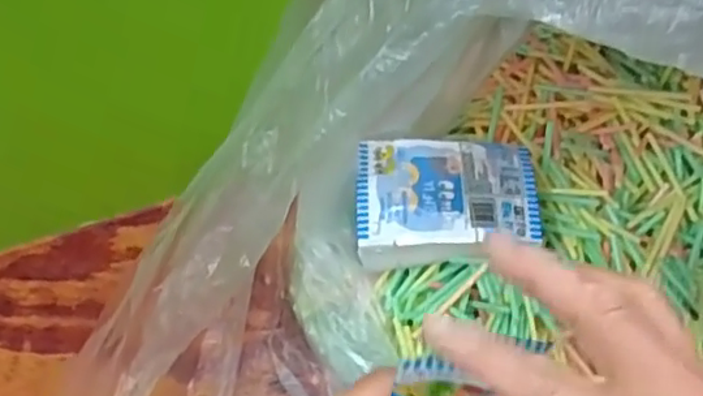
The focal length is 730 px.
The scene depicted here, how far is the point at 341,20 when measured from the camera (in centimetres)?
28.4

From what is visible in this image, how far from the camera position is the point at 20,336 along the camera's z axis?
45.5 cm

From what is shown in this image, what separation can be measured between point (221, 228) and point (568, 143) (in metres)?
0.250

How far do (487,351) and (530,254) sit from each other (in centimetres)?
4.1

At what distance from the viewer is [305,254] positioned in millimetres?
436

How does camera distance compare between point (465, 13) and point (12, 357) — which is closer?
point (465, 13)

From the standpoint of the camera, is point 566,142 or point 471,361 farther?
point 566,142

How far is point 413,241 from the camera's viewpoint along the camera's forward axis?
1.360 feet

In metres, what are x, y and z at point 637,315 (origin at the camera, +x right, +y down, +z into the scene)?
(0.098, 0.040, 0.250)

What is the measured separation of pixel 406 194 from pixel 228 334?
13.2 centimetres

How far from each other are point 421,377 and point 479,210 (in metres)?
0.169

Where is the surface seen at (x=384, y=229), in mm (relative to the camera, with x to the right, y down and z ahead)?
(19, 18, 416)

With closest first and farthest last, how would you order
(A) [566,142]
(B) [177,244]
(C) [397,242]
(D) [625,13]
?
1. (D) [625,13]
2. (B) [177,244]
3. (C) [397,242]
4. (A) [566,142]

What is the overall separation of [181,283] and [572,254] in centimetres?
23.1

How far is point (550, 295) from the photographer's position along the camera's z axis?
0.257m

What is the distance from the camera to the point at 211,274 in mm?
339

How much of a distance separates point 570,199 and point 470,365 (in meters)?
0.231

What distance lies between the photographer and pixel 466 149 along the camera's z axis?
0.440m

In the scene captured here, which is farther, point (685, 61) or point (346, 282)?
point (346, 282)

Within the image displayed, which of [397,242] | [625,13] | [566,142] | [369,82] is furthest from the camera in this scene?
[566,142]

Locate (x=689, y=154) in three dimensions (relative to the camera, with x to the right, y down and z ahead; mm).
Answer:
(207, -27, 449)

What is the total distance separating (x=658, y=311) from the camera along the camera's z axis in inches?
10.02

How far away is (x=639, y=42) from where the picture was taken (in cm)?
24.7
